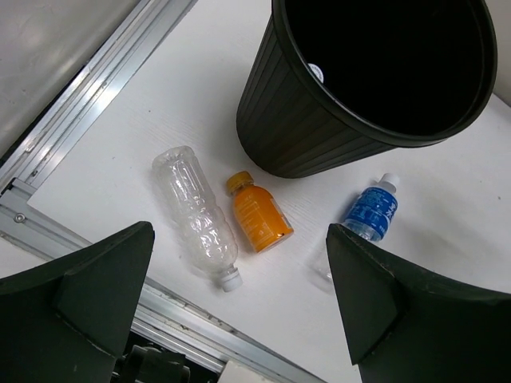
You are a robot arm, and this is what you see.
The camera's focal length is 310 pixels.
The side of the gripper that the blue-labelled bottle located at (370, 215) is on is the right.
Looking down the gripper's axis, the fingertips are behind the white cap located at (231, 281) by 10 cm.
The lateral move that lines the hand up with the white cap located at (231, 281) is 2 cm to the left.
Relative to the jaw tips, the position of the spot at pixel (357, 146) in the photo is higher.
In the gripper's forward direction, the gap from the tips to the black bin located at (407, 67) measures 29 cm.
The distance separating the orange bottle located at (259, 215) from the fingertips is 29 cm.
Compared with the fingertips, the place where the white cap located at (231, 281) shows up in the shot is lower.
